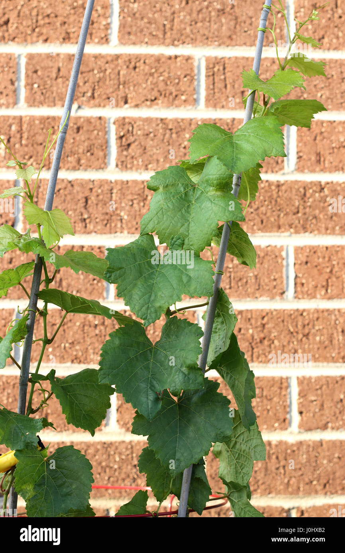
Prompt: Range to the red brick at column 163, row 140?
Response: about 94.7 centimetres

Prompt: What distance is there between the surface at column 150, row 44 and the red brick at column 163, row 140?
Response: about 13.9 centimetres

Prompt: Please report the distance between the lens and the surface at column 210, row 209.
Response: about 56.0 centimetres

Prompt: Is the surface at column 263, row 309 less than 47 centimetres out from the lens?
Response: no

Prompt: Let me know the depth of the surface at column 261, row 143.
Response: about 56.2 centimetres

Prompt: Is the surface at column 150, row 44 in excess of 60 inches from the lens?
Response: no

